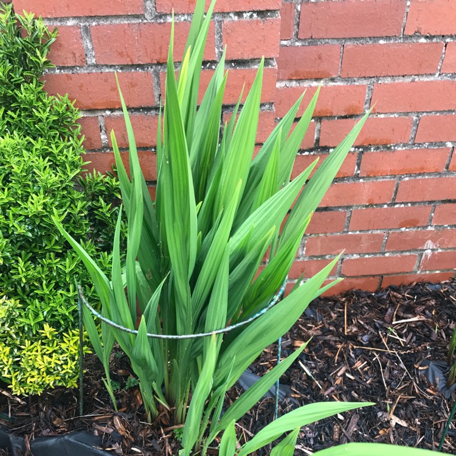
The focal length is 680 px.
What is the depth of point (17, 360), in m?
1.193
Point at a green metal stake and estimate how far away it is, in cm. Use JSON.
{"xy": [80, 352], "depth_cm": 117.8}
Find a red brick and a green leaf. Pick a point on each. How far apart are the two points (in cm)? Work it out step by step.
Red brick: at (143, 42), depth ~ 126.9 cm
Green leaf: at (241, 145), depth ~ 103.4 cm
Offset in the image plane ~ 28.6 cm
Depth offset = 126.9 - 103.4 = 23.5 cm
Distance = sqrt(offset in the image plane**2 + depth offset**2) = sqrt(28.6**2 + 23.5**2) = 37.0 cm
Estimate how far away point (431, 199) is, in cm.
159.6
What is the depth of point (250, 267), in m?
1.038
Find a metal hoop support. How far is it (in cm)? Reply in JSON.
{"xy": [183, 336], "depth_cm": 104.1}
